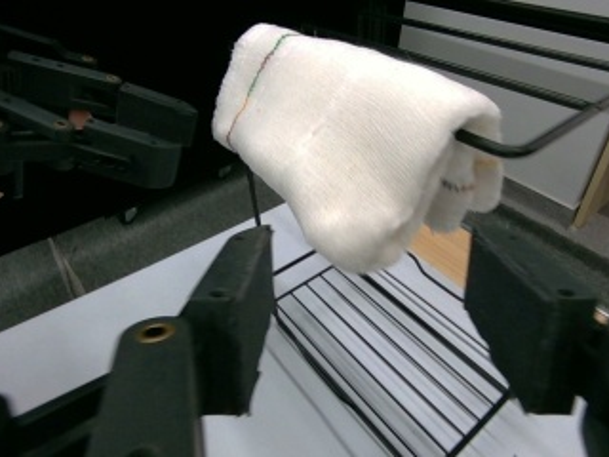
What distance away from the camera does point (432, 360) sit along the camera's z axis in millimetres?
364

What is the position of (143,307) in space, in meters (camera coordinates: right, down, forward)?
(-0.166, 0.082, 0.441)

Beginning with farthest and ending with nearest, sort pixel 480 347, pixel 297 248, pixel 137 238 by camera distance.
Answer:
pixel 137 238 > pixel 297 248 > pixel 480 347

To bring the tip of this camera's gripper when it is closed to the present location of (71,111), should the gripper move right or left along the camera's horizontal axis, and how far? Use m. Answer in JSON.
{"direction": "left", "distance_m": 0.143}

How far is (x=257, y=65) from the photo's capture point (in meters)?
0.199

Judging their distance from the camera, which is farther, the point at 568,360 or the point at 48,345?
the point at 48,345

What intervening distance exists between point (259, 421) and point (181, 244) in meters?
1.221

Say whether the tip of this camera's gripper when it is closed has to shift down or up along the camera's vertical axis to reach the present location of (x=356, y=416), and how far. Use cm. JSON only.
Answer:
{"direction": "down", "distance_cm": 14.5}

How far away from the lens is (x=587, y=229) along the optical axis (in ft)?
4.429

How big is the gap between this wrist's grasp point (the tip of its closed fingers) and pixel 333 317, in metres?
0.310

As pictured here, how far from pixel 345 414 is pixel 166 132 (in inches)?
9.96

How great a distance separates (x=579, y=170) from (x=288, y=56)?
4.550 ft

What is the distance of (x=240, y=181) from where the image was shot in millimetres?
1781

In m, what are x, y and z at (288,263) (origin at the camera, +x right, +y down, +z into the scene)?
(-0.017, 0.040, 0.471)

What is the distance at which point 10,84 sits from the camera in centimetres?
21.4

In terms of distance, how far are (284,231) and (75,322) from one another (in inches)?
9.48

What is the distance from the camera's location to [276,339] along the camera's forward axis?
396mm

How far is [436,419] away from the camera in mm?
324

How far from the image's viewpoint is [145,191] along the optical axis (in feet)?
5.088

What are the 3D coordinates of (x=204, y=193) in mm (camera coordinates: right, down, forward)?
(-405, -145, 1728)

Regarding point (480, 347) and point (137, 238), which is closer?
point (480, 347)

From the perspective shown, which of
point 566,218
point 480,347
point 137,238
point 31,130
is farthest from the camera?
point 137,238

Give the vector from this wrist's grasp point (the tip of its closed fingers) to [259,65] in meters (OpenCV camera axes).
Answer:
(-0.038, -0.084, 0.087)

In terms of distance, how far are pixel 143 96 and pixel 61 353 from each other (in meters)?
0.296

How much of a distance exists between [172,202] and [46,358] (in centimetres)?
133.2

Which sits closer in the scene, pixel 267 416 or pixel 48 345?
pixel 267 416

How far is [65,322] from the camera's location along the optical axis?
17.03 inches
